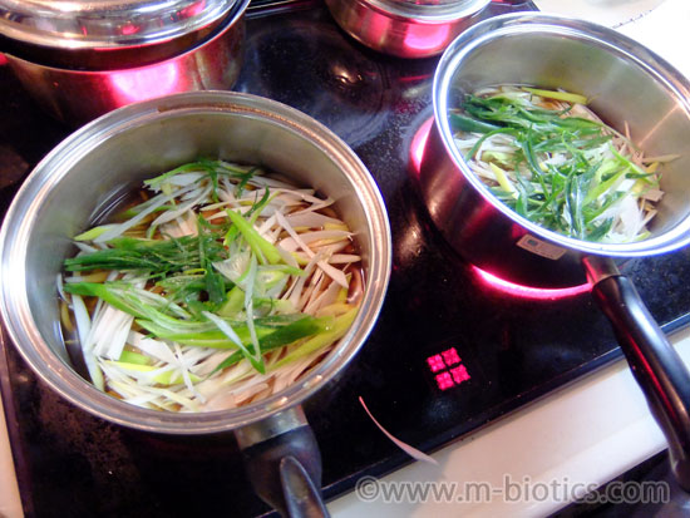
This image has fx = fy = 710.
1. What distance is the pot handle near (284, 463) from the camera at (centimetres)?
36.0
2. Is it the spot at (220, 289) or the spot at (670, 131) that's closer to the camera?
spot at (220, 289)
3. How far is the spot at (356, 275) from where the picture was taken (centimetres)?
47.5
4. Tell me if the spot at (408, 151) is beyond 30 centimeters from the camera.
yes
